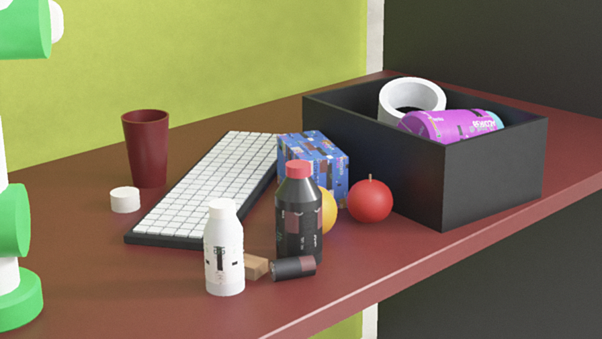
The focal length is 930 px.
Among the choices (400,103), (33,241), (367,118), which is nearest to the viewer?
(33,241)

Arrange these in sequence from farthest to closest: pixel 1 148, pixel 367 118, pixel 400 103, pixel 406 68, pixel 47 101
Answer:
pixel 406 68 > pixel 47 101 > pixel 400 103 > pixel 367 118 > pixel 1 148

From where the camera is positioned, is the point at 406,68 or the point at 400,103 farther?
the point at 406,68

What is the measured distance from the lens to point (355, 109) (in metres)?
1.466

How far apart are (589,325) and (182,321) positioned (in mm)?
1056

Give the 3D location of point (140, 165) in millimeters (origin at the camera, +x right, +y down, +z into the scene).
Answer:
(-235, -5, 1365)

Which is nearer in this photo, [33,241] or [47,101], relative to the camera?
[33,241]

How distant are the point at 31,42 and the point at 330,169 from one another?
1.516 ft

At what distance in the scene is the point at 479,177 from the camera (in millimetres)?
1235

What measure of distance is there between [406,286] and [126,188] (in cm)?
43.1

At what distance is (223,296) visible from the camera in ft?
3.493

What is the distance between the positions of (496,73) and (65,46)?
32.12 inches

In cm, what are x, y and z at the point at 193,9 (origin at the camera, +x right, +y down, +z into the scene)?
(-19.7, -29.4, 171.8)

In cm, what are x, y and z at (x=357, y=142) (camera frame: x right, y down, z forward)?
(7.9, -3.8, 132.1)

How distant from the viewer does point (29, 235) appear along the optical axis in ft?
3.376

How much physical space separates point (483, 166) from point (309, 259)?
0.290 meters

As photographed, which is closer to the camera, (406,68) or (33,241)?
(33,241)

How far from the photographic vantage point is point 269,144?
1510 millimetres

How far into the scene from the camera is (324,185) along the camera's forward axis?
50.39 inches

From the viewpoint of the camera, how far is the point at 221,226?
104.1 centimetres

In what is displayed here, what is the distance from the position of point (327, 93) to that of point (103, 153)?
1.280ft

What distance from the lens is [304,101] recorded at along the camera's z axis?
1.401 metres

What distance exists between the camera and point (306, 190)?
3.617 ft
